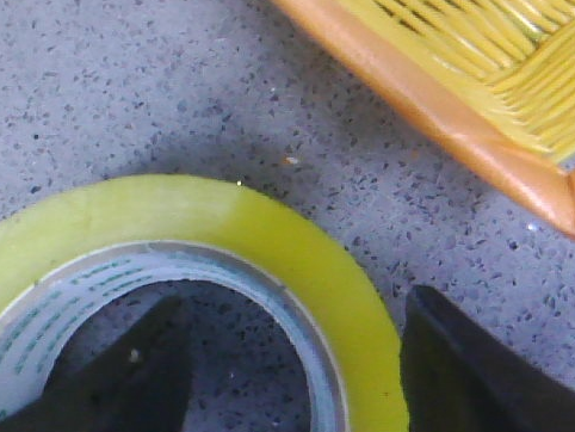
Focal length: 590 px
the surface at 385,273 z-depth:
17 cm
the surface at 216,113 to the surface at 480,235 straight line:
9 cm
Euclidean distance the surface at 45,307 to the surface at 482,356:
9 cm
estimated depth of the surface at 105,146:
18 cm
farther object (the surface at 382,217 | the surface at 482,356):
The surface at 382,217
